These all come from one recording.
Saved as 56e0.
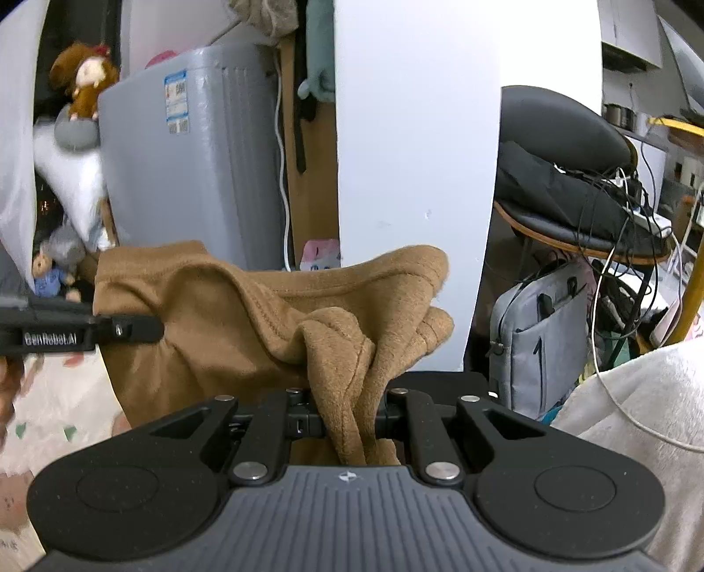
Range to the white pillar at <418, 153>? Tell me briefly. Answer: Maybe 43.1 centimetres.
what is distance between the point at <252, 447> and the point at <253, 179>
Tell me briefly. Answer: I'd say 83.8 centimetres.
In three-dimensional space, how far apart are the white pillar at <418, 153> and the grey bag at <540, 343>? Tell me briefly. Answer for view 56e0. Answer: The distance is about 42.0 centimetres.
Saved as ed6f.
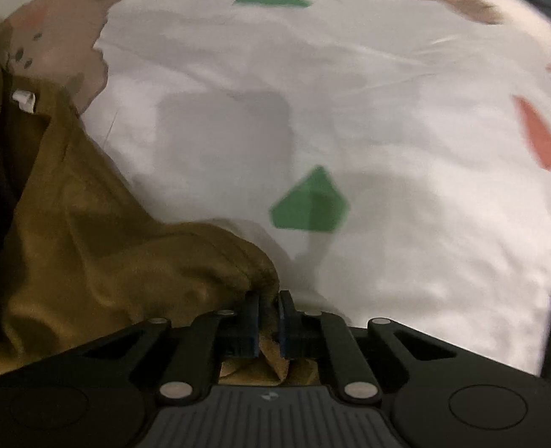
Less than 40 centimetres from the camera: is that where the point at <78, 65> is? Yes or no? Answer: yes
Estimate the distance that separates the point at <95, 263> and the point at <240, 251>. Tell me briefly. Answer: Looks like 7.5 centimetres.
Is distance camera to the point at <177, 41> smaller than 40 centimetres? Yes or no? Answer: yes
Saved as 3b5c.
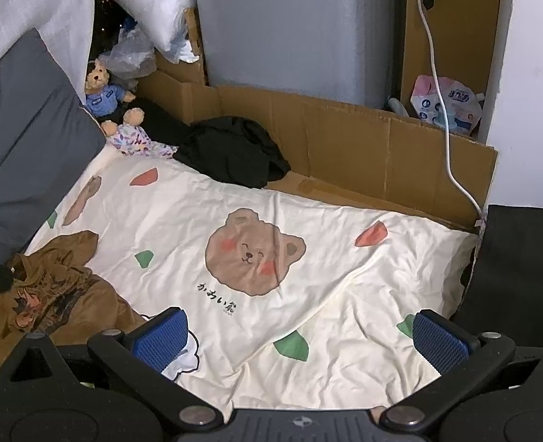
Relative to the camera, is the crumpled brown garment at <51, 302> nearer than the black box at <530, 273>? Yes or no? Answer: no
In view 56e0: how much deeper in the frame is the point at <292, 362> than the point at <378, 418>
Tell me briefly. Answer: 6.2 centimetres farther.
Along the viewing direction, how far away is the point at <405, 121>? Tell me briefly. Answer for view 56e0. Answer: I'd say 41.1 centimetres.
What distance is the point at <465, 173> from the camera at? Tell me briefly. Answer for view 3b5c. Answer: Looks like 64.5 centimetres.
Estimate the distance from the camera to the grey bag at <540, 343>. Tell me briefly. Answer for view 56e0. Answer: 55.8 centimetres from the camera.
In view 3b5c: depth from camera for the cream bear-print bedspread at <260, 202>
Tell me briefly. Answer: 84.4 centimetres, roughly.
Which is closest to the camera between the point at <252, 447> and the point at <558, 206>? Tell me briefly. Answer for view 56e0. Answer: It looks like the point at <252, 447> is nearer.
